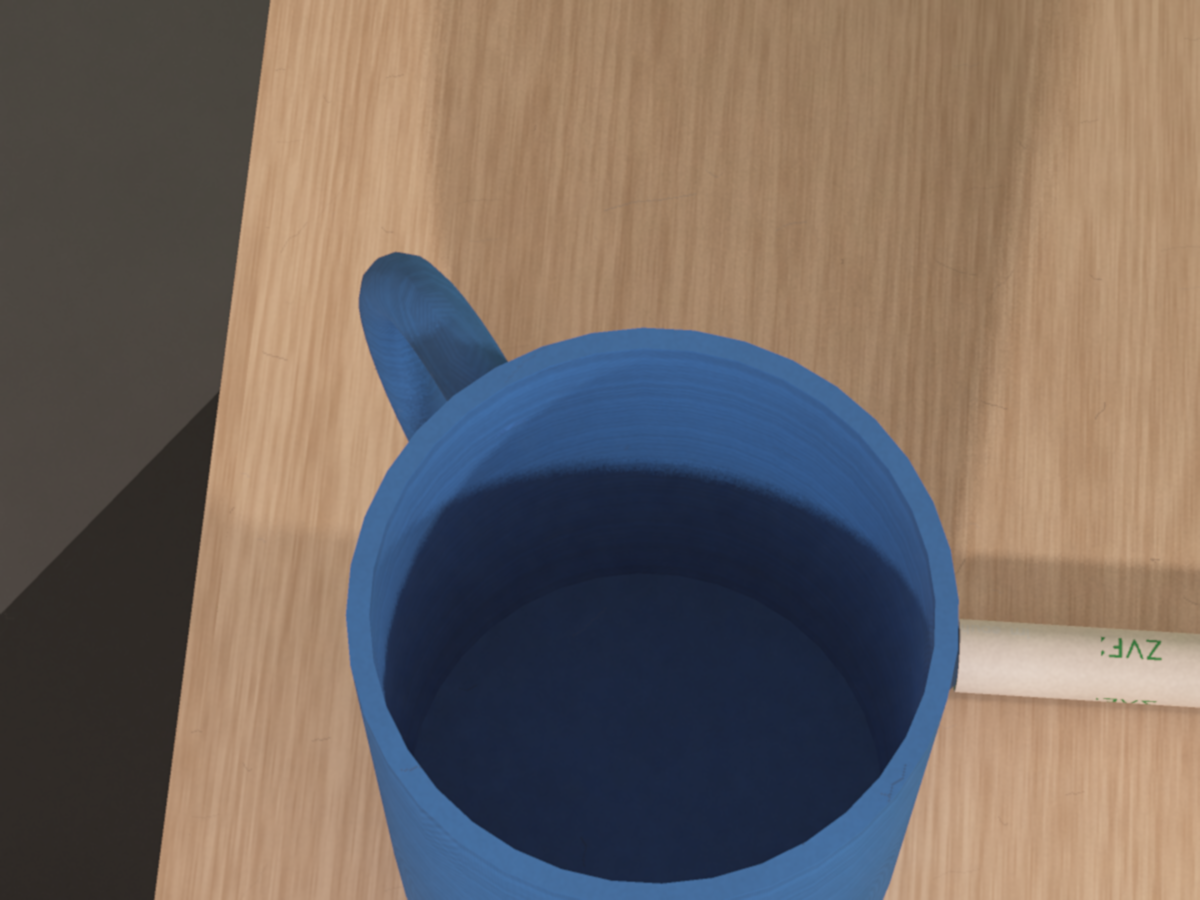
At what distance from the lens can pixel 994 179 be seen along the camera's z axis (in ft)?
1.785

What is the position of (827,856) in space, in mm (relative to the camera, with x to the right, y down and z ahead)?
(28, 51, 407)

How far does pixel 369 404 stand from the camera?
20.83 inches

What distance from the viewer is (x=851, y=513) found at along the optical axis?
0.452m

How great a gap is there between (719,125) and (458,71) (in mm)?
45

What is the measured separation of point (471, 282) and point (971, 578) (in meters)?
0.095

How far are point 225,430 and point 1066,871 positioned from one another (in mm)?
150

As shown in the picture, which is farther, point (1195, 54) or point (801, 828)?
point (1195, 54)

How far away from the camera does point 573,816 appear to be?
499 millimetres

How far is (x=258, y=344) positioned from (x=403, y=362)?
0.183 ft

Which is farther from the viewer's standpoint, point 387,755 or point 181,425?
point 181,425

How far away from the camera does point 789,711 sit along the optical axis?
1.657 ft

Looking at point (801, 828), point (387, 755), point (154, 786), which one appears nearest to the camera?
point (387, 755)

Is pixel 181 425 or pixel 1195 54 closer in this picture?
pixel 1195 54

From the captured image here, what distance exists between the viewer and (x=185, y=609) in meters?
0.785

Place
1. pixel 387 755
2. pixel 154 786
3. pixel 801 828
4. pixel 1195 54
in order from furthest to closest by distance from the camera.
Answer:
pixel 154 786 > pixel 1195 54 > pixel 801 828 > pixel 387 755

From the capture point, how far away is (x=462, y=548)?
47.0 cm

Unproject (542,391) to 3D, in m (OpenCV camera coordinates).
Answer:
(-0.008, -0.008, 0.439)

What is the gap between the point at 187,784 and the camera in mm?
505

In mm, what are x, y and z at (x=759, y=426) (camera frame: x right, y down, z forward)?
(22, -3, 449)

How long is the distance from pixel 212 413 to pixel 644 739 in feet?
1.056

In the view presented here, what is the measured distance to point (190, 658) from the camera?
20.19 inches

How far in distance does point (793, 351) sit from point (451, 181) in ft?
0.210
